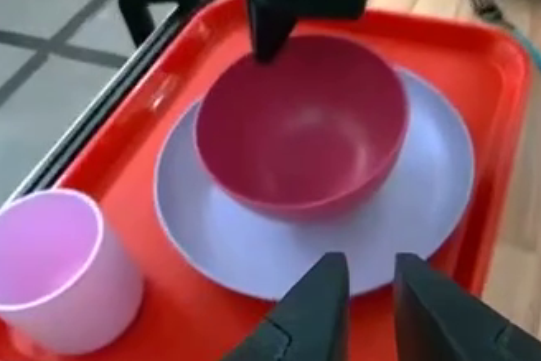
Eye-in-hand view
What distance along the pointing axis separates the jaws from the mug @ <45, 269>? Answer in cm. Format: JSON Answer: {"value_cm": 23.3}
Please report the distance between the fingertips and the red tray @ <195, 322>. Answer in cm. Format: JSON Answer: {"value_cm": 30.6}
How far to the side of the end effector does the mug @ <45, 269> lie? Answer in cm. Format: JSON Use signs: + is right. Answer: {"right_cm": -20.9}
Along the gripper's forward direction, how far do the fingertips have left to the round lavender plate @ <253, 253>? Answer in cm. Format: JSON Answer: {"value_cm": 27.2}
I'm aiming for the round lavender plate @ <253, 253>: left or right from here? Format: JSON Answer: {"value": "left"}
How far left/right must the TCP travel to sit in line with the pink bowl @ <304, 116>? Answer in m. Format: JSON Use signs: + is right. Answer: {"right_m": -0.030}
